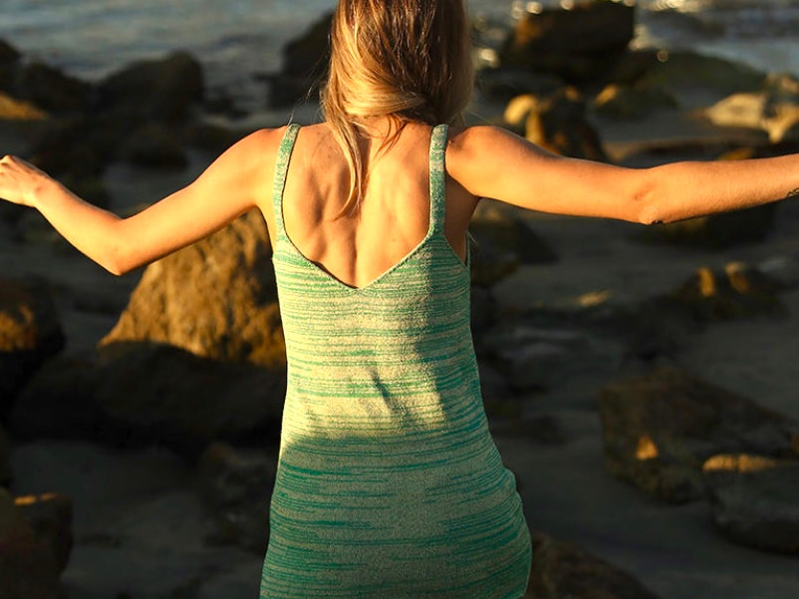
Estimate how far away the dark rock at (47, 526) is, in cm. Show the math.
Opposite edges: (16, 497), (65, 570)
True size ≈ 29.2 cm
Size in the image = √((65 − 16)² + (570 − 497)²) = 88 px
Focal length ≈ 1540 px
Depth = focal length × true size ÷ size in the image = 1540 × 29.2 ÷ 88 = 511.0 cm
